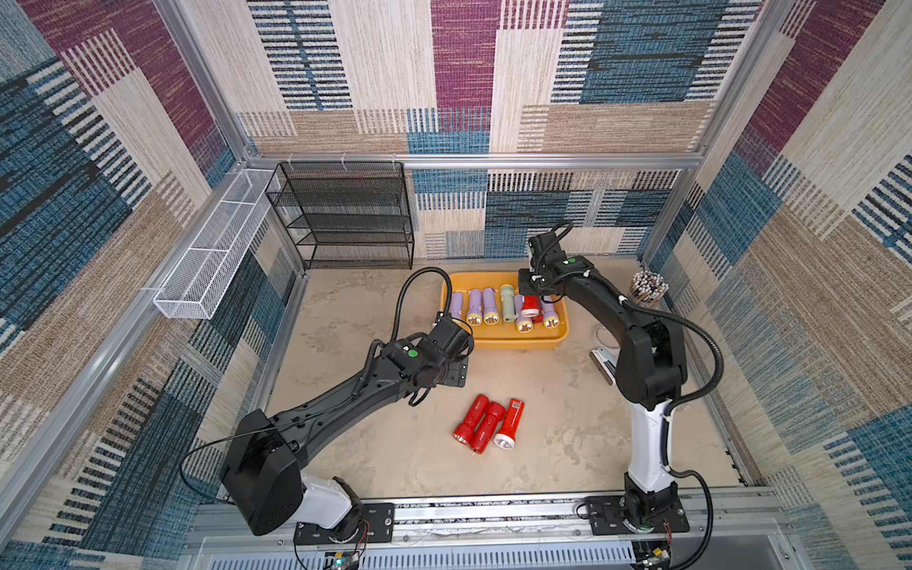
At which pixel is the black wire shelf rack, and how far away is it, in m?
(340, 214), 1.116 m
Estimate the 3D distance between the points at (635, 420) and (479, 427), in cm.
35.9
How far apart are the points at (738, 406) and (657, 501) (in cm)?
40.2
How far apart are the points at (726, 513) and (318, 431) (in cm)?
86.2
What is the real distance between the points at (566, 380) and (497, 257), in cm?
49.4
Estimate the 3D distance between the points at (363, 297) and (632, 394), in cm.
82.3
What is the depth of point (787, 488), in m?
0.74
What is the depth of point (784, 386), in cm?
74.0
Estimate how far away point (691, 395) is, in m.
0.53
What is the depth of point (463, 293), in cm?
111.4
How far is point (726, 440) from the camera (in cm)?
89.8
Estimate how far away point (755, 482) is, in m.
0.83
